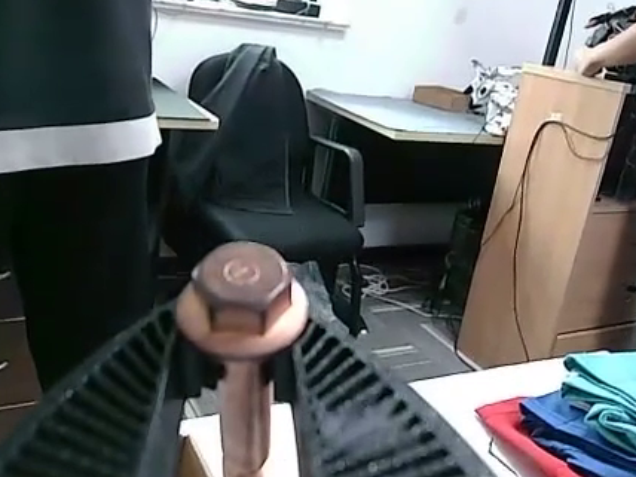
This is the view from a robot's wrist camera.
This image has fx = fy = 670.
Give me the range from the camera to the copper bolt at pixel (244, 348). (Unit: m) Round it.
0.11 m, roughly.
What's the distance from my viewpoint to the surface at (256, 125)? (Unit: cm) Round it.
The depth is 184 cm.
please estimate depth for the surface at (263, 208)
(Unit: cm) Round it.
The surface at (263, 208) sits about 183 cm away.
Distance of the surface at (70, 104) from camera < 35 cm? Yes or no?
no
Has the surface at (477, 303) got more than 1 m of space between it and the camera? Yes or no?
yes
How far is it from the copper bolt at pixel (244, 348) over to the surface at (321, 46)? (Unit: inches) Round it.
approx 81 in
